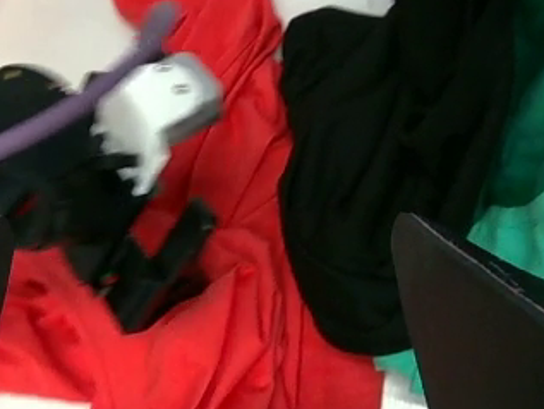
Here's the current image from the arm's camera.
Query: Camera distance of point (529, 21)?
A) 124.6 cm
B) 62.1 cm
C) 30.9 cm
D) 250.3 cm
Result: C)
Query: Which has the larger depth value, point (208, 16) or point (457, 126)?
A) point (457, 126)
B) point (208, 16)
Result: B)
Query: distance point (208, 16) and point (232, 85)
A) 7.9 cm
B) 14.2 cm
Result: A)
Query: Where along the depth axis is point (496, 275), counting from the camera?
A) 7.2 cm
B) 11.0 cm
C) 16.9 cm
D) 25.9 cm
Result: B)
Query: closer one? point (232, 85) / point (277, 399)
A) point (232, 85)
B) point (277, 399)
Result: B)
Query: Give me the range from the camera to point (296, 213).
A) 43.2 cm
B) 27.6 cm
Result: A)
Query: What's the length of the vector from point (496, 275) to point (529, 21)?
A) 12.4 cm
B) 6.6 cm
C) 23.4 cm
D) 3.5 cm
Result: C)
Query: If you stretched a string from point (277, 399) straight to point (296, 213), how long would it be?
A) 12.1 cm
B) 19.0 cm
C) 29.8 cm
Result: A)
